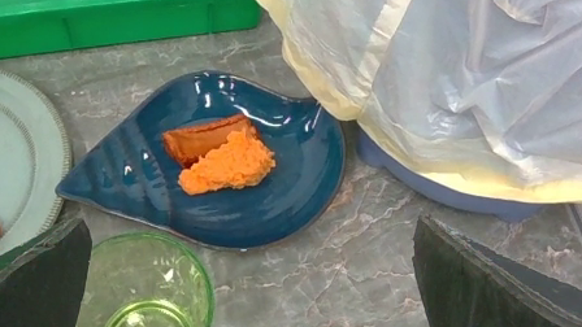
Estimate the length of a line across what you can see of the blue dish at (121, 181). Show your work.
True size ≈ 17.1 cm
Opposite edges: (119, 125), (333, 196)
Size in pixels = √((333 − 119)² + (196 − 125)²) = 225 px
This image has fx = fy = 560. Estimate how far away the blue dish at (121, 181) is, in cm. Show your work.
Depth = focal length × true size / size in pixels = 560 × 17.1 / 225 = 42.6 cm
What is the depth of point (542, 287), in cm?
9.5
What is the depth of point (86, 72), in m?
0.493
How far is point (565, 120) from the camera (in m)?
0.283
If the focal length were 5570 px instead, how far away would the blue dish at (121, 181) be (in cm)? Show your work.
Depth = focal length × true size / size in pixels = 5570 × 17.1 / 225 = 423.3 cm
